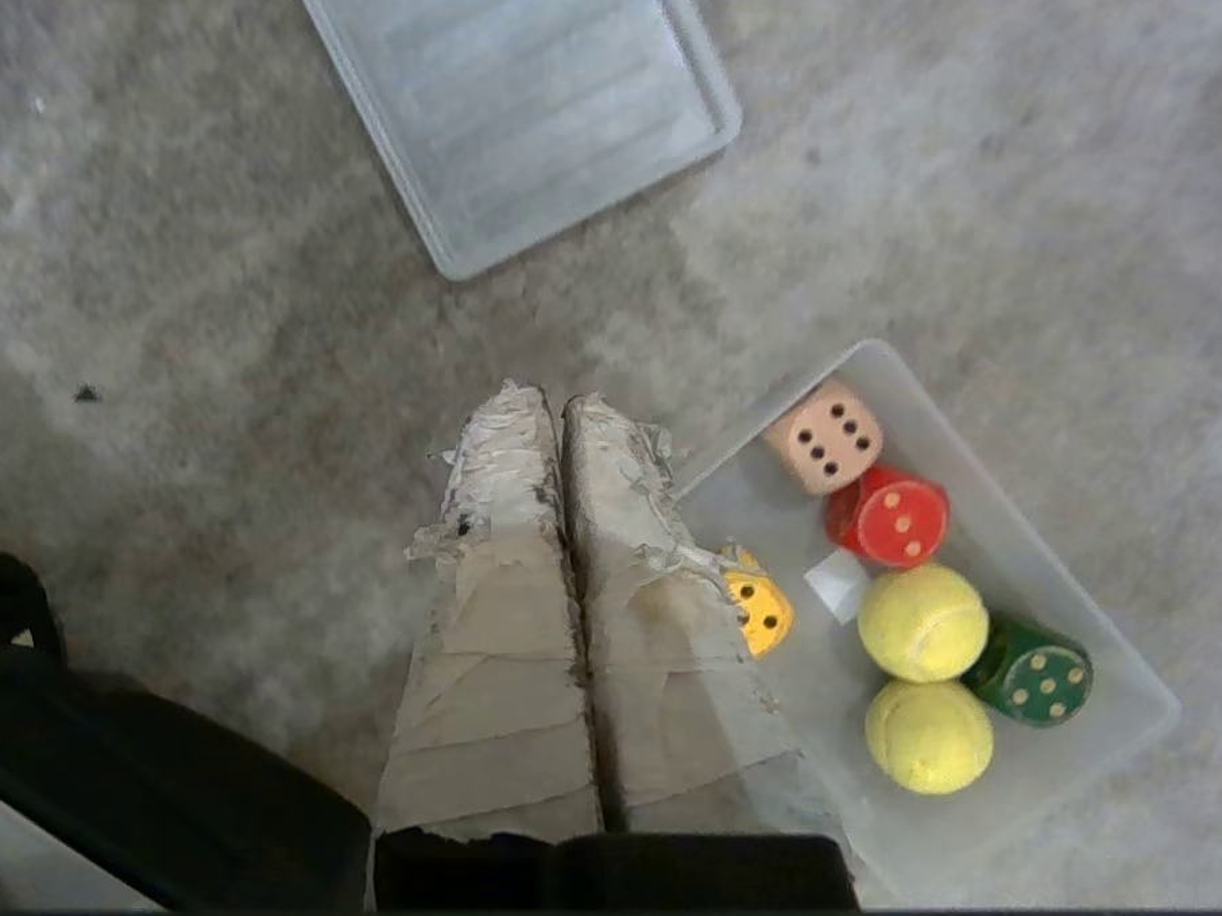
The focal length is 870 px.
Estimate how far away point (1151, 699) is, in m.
0.441
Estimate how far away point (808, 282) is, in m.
0.482
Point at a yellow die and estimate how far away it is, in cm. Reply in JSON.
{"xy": [762, 611], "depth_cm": 46.4}
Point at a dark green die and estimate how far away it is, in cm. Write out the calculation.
Pixel: (1032, 671)
Edges: (1010, 719), (1052, 631)
Size in the image = √((1052 − 1010)² + (719 − 631)²) = 98 px
Real size ≈ 5.2 cm
Depth = focal length × real size / size in the image = 870 × 5.2 / 98 = 46.2 cm
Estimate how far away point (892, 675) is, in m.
0.519
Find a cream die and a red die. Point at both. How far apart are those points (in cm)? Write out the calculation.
Cream die: at (824, 436), depth ≈ 44.6 cm
Red die: at (890, 518), depth ≈ 45.2 cm
Gap across the image ≈ 5.6 cm
Depth gap = 45.2 − 44.6 = 0.6 cm
Total distance = √(gap across the image² + depth gap²) = √(5.6² + 0.6²) = 5.6 cm
